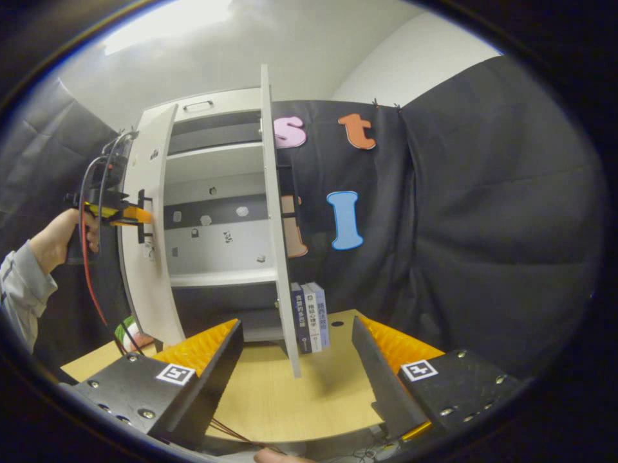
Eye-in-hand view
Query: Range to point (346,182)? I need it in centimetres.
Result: Roughly 93.0 cm.
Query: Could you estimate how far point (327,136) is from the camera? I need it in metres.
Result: 0.929 m from the camera.
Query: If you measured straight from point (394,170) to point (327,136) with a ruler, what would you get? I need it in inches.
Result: approx 14.9 in
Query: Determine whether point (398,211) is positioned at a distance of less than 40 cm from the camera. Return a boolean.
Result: false
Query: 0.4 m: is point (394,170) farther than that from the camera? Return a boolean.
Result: true
